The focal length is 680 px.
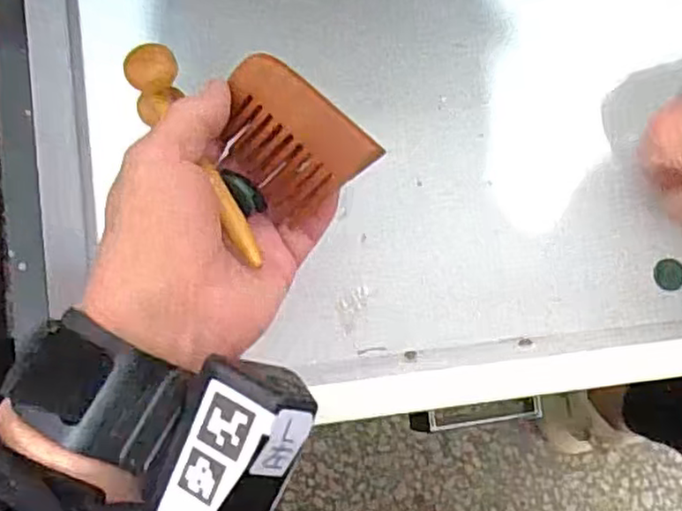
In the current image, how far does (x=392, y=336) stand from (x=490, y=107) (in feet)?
0.50

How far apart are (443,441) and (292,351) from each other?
1.241 ft

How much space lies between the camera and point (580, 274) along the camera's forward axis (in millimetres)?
422

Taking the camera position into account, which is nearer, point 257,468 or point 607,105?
point 257,468

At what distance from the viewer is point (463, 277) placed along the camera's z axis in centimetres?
41.3

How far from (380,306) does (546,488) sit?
426mm

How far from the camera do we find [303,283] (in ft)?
1.28

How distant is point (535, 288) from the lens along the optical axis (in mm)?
419

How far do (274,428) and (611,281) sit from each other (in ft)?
0.99

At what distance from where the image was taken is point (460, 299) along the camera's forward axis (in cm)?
41.2

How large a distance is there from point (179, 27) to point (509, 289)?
254 mm

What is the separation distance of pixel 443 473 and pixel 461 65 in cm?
44.7

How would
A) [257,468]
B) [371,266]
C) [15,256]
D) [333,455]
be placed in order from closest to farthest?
1. [257,468]
2. [15,256]
3. [371,266]
4. [333,455]

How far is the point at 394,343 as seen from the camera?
1.323 ft

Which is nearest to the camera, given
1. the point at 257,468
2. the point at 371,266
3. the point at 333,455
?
the point at 257,468

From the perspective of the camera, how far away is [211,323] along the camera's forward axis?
9.15 inches

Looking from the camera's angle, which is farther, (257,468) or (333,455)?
(333,455)

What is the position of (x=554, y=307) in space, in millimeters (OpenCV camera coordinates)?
(133, 32, 420)

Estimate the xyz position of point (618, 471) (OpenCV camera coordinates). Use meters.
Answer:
(0.297, 0.232, 0.721)

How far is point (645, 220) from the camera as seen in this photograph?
1.382ft

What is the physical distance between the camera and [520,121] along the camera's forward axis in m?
0.42

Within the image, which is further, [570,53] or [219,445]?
[570,53]

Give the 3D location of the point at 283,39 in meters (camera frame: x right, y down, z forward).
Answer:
(-0.035, -0.134, 0.419)
